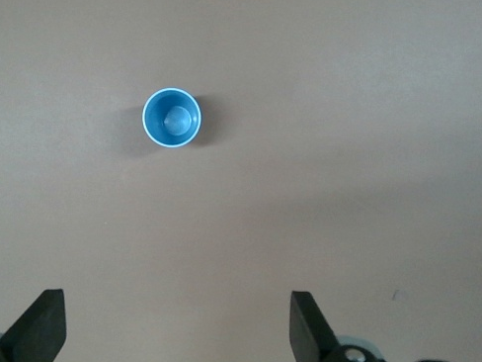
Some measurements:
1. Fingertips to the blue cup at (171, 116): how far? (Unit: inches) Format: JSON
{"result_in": 17.7}
